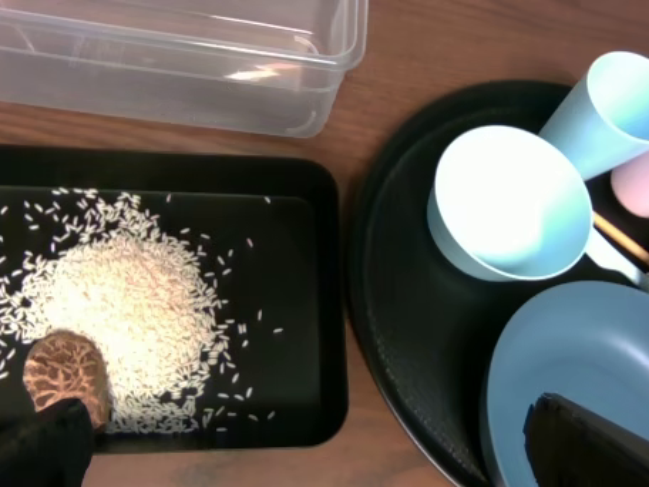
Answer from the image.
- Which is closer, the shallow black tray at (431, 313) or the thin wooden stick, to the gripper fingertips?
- the shallow black tray
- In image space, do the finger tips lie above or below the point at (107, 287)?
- below
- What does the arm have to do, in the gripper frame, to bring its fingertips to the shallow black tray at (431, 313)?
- right 8.8 cm, then down 11.4 cm, then forward 21.4 cm
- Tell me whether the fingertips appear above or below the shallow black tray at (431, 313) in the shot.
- below
